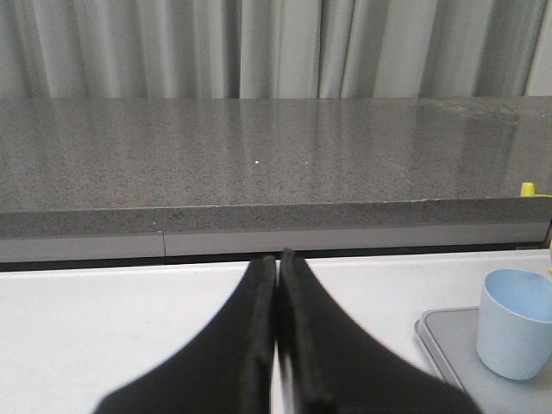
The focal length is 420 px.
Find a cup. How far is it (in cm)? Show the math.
Pixel: (518, 323)
Endpoints: (514, 269), (514, 379)
Apparent size = 379 - 269 = 110 px
Real size ~ 10.1 cm
Depth = focal length * real size / apparent size = 420 * 10.1 / 110 = 38.6 cm
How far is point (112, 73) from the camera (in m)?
1.090
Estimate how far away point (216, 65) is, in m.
1.109
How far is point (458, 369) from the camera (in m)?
0.411
